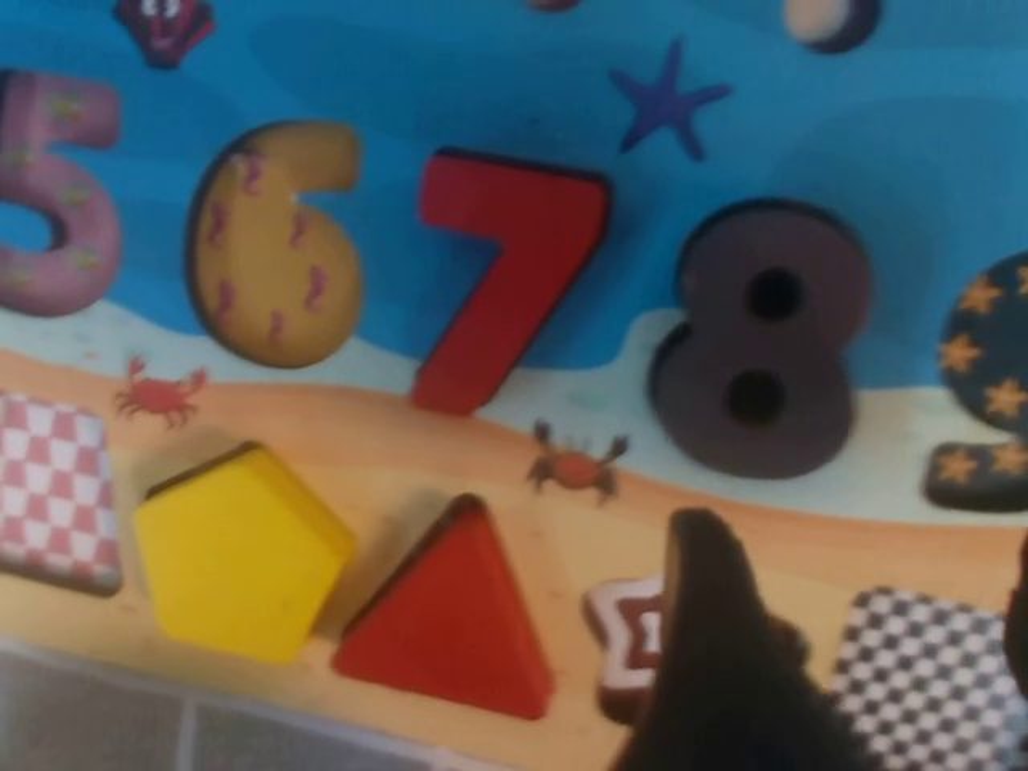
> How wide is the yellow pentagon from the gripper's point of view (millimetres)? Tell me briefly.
35 mm, roughly.
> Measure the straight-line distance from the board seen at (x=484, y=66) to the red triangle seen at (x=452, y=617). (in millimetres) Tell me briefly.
roughly 87 mm
